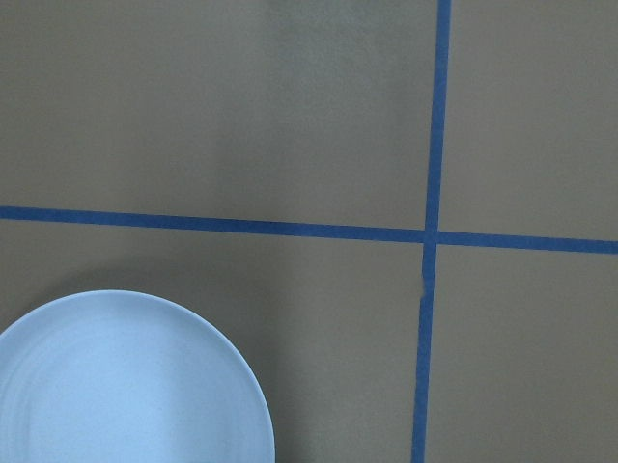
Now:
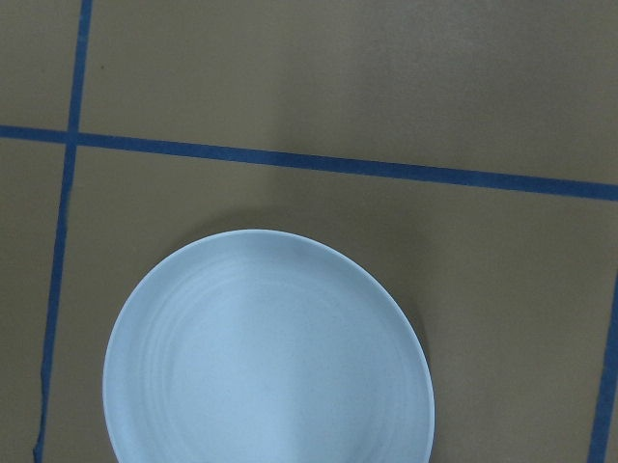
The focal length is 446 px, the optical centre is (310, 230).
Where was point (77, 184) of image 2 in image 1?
out of view
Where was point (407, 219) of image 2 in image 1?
[250, 269]
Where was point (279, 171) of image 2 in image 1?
[129, 230]
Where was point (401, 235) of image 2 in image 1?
[245, 284]
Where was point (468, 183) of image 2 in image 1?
[300, 235]
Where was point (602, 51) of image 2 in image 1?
[398, 123]
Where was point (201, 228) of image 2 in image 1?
[54, 288]
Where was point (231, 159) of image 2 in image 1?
[81, 221]
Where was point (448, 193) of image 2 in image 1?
[283, 244]
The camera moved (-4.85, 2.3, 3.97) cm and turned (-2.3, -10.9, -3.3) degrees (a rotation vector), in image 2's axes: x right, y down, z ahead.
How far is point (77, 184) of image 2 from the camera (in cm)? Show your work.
Match in image 1: out of view, so can't triangulate
Depth by eye ≈ 35.3 cm
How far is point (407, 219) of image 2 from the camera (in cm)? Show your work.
Match in image 1: (250, 269)
Lens distortion: small
Without the rotation = (250, 269) rotated by (2.3, 10.9, 3.3) degrees = (334, 250)
Shift in x = 334 − 407 = -73 px
Pixels from centre = 334 − 310 = 24 px
Depth = (focal length × move right − pixels from centre × move ahead) / shift = (446 × (-4.85) − 24 × 3.97) / (-73) = (-2163.1 − 95.28) / (-73) = -2258.38 / (-73) = 30.9 cm
